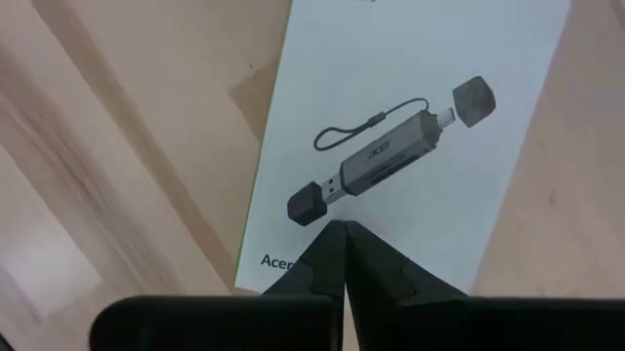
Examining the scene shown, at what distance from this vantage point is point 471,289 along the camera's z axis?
12.2 centimetres

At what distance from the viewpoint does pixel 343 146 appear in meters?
0.11

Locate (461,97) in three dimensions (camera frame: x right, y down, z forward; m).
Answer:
(0.049, -0.026, 0.105)

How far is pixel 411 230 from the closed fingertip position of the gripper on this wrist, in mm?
23

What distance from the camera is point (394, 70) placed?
10.5 cm

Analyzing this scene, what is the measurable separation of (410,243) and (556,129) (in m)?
0.07

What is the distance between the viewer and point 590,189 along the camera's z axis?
4.61 inches

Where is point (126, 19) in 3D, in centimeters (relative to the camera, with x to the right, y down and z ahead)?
(-6.5, -5.4, 10.8)

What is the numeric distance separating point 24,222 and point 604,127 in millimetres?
218

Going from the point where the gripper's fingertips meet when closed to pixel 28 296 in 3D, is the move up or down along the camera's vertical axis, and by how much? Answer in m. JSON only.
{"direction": "down", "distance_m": 0.029}

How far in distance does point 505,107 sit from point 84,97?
0.483 feet

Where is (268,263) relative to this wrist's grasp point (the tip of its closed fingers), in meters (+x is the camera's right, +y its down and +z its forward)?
(-0.027, 0.013, 0.005)

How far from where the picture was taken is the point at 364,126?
10.6 cm

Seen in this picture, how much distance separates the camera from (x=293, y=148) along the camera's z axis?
108mm

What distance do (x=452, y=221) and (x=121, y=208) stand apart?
12.2 centimetres

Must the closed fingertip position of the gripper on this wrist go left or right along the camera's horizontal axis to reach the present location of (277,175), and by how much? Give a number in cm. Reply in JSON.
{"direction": "left", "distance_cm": 2.3}

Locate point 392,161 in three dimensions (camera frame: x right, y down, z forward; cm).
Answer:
(2.6, -0.5, 10.5)

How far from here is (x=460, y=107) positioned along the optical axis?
106 mm

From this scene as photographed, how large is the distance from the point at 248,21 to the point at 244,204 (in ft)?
0.21

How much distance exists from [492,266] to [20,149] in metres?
0.18

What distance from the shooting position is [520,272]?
123 mm

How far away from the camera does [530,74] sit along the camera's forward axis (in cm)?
11.0
